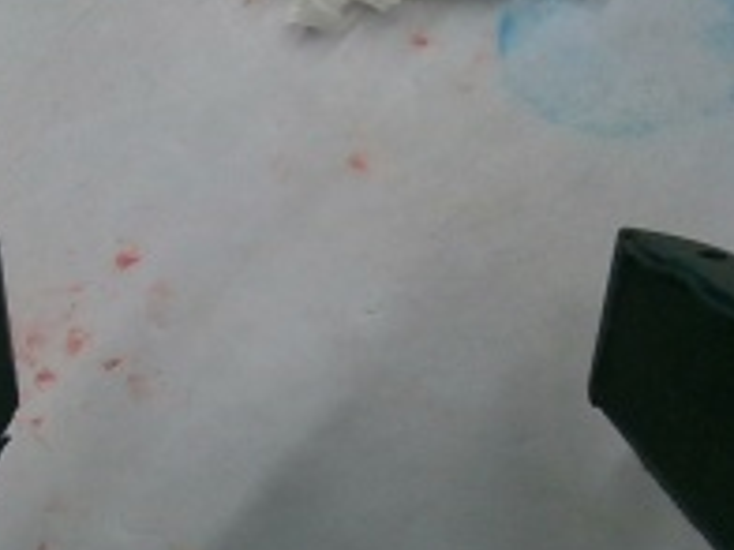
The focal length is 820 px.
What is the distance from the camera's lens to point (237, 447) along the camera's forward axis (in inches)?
4.87

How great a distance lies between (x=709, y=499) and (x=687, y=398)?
0.034 ft

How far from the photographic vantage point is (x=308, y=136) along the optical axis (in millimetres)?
153

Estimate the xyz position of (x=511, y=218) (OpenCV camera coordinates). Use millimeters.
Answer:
(23, -9, 136)

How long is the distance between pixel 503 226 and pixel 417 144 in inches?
0.92

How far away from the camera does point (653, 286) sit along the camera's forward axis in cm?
9.1

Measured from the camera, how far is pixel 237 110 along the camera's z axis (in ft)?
0.525

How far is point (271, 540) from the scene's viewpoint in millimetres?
115

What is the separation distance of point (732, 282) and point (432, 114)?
7.5 centimetres

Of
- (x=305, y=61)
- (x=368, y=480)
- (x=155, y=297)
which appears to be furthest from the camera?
(x=305, y=61)

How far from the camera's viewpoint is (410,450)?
119 mm

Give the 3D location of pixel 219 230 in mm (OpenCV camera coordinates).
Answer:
(-27, -8, 146)

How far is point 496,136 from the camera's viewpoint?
0.145m

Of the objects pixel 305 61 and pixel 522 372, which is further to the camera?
pixel 305 61

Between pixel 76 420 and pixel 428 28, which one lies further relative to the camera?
pixel 428 28

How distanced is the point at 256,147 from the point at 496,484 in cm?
7.7

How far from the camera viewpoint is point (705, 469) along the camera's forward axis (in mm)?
85

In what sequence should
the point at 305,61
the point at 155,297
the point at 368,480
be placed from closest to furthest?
the point at 368,480, the point at 155,297, the point at 305,61

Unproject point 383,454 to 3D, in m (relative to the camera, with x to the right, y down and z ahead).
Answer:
(0.002, 0.026, 0.119)

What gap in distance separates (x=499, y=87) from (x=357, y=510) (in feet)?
0.258

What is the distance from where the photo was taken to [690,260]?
91mm
